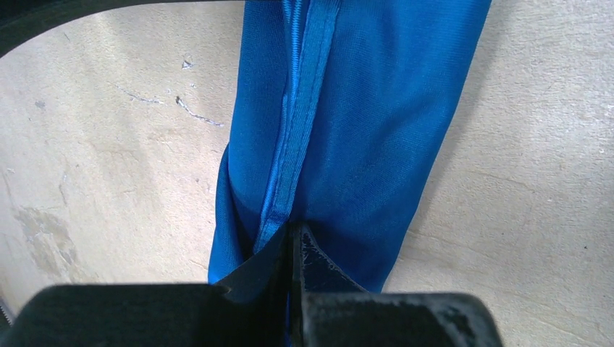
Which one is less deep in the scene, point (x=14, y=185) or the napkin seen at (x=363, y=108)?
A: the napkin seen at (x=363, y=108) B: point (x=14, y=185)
A
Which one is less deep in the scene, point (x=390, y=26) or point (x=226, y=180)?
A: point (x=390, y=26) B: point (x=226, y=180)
A
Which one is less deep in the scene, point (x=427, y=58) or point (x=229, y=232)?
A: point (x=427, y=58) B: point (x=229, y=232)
A
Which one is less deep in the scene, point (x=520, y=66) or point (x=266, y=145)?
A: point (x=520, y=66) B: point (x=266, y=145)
A
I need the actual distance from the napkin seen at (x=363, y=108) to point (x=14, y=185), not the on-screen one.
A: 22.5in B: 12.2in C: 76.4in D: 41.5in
B
